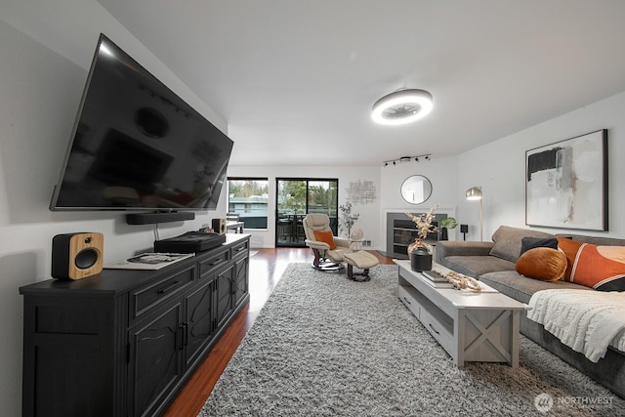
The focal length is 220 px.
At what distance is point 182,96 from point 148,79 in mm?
971

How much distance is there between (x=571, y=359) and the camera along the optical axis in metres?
1.63

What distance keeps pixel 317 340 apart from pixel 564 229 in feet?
10.9

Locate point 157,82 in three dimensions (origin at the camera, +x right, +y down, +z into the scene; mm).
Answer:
(-961, -782, 1378)

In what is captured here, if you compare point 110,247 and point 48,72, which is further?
point 110,247

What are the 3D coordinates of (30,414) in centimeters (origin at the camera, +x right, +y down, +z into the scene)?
(-125, 91, 98)

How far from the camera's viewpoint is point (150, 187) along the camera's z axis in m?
1.57

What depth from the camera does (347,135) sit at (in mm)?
3596

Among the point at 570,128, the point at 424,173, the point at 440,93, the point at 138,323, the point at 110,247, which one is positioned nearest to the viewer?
the point at 138,323

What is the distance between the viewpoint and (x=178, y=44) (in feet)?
5.41

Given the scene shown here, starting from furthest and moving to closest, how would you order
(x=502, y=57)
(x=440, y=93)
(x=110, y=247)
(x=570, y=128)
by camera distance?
(x=570, y=128)
(x=440, y=93)
(x=502, y=57)
(x=110, y=247)

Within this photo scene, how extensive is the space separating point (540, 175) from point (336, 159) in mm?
3543

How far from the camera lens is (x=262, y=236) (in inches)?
250

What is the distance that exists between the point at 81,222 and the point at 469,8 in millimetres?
2577

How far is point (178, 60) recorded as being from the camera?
1839 mm

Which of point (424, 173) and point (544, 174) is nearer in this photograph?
point (544, 174)

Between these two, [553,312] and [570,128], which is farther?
[570,128]

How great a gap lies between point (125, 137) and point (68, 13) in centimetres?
69

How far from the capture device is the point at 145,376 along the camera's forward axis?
1143 millimetres

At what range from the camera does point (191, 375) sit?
5.11 feet

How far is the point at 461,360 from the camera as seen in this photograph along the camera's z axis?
1620 millimetres

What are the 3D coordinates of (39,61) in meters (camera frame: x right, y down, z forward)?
(-1.30, -0.70, 1.06)

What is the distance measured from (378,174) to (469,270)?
3.76m
